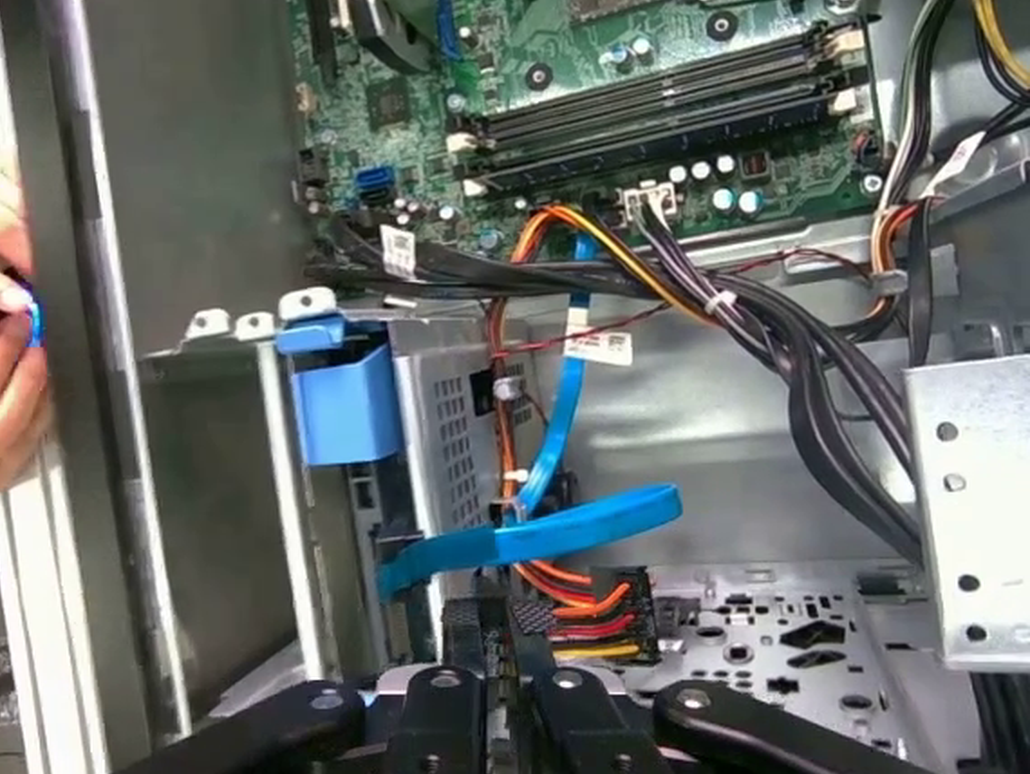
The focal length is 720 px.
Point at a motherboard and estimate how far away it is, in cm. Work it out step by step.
Position in the image: (497, 66)
Opposite edges: (299, 84), (870, 84)
Span in the image = 870 − 299 = 571 px
True span ≈ 24.6 cm
Depth = focal length × true span ÷ span in the image = 720 × 24.6 ÷ 571 = 31.0 cm
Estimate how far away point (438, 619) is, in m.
0.198
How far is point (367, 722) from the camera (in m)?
0.107
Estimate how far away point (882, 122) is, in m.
0.268
